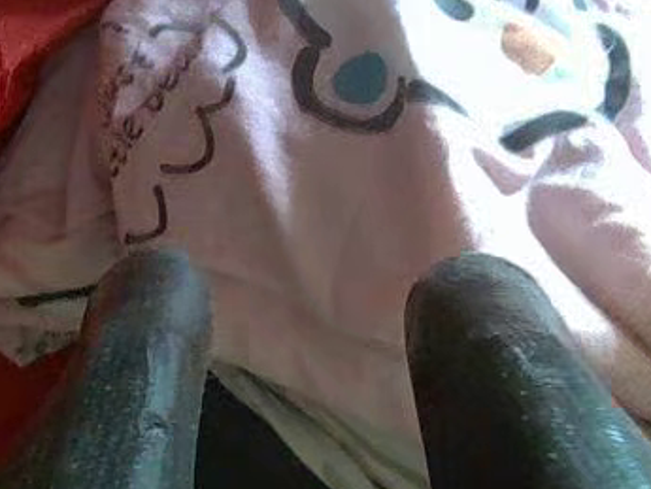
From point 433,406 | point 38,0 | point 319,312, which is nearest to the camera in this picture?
point 433,406

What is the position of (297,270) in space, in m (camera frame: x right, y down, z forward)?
(-0.012, 0.011, 0.314)

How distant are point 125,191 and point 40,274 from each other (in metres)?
0.093

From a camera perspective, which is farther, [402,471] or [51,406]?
[402,471]

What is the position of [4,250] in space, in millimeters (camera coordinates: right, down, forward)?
(-182, 3, 416)

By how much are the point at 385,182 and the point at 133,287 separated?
22.0 centimetres

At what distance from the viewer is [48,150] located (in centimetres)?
42.0

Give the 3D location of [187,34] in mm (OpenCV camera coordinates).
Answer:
(-68, -103, 372)

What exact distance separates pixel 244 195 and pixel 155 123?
6.3cm

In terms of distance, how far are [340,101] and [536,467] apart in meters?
0.270

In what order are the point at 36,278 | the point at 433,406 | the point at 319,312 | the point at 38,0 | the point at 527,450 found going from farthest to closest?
the point at 36,278
the point at 38,0
the point at 319,312
the point at 433,406
the point at 527,450

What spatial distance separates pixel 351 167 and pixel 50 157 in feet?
0.655

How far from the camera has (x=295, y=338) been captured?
32.3 centimetres

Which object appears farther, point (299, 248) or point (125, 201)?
point (125, 201)

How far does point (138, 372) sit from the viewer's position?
0.068m

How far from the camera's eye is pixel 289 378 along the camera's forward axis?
1.087ft

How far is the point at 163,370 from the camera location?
7.0 cm

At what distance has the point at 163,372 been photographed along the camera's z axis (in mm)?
70

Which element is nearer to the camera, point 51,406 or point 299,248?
point 51,406

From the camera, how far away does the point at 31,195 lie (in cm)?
41.7

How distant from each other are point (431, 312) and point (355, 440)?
0.943ft

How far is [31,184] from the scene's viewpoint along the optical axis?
41.9 centimetres

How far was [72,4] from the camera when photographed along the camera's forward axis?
39.0cm
